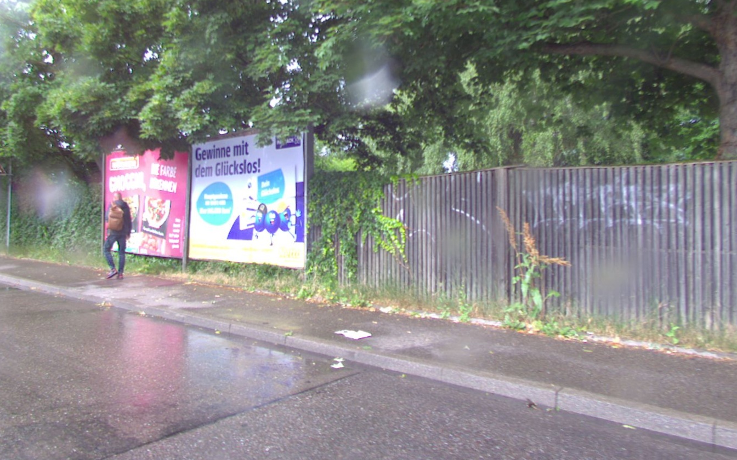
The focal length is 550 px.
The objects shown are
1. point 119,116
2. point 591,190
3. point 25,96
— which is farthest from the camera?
point 25,96

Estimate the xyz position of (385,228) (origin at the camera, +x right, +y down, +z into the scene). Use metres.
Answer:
(0.25, -0.03, 8.74)

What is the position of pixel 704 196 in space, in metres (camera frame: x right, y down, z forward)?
(3.60, -0.37, 6.31)

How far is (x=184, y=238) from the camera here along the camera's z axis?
11.8m

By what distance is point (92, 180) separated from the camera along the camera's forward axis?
713 inches

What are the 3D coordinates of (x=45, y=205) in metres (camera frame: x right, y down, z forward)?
(-10.31, -0.74, 16.49)

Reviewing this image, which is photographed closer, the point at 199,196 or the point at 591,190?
the point at 591,190

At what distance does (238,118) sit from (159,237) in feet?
16.7

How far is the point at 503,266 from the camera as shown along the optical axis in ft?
25.1

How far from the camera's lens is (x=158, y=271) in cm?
1184

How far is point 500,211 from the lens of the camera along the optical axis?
25.1ft

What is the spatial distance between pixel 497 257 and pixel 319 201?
10.7ft

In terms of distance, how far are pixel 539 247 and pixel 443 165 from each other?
910 inches

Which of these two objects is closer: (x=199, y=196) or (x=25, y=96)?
(x=199, y=196)

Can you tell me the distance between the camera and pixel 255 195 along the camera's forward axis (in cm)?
1048

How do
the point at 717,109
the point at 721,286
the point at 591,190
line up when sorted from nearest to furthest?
the point at 721,286
the point at 591,190
the point at 717,109

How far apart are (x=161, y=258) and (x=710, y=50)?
1086 cm

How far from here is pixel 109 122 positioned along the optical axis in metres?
9.21

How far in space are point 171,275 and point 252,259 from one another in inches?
92.7

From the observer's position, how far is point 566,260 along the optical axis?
715 cm

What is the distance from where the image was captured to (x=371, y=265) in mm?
8944

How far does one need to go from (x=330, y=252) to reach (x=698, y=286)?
519cm

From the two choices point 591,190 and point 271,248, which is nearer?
point 591,190
